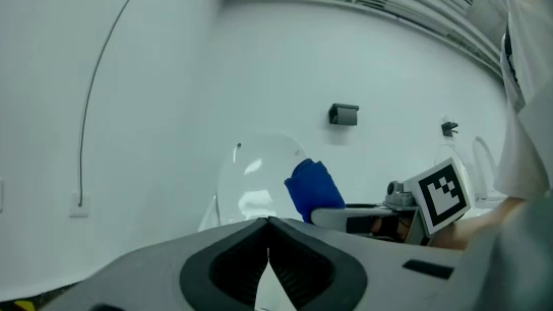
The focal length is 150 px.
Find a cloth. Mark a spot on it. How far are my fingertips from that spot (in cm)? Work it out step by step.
Where the fingertips would meet: at (270, 212), depth ~ 11.0 cm
Cloth: at (314, 186), depth ~ 19.4 cm
Ahead = object depth - fingertip depth = 19.4 - 11.0 = 8.4 cm
Right of the fingertips ~ 6.4 cm
Down from the fingertips ~ 0.6 cm
Total distance = sqrt(ahead**2 + right**2 + down**2) = sqrt(8.4**2 + 6.4**2 + 0.6**2) = 10.6 cm
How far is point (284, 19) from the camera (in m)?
1.27
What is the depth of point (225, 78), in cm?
111.8
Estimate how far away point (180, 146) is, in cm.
100.2
